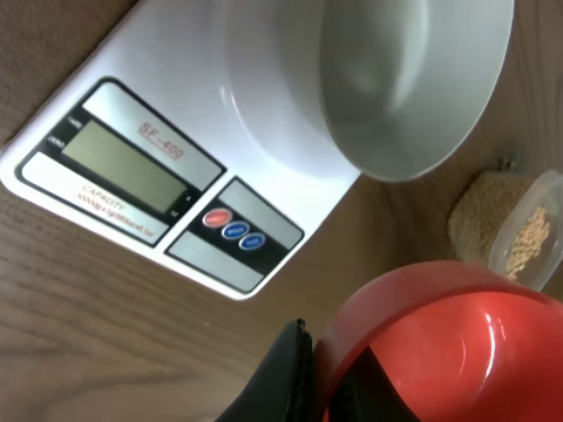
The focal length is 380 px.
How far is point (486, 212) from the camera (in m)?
0.354
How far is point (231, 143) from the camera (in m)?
0.188
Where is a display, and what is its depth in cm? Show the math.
Pixel: (96, 150)
Endpoints: (76, 136), (174, 201)
Size in the image = sqrt((174 - 76)**2 + (201 - 136)**2) = 118 px
Physical size ~ 5.0 cm
Depth = focal length * physical size / size in the image = 380 * 5.0 / 118 = 16.1 cm
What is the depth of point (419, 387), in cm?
10.3
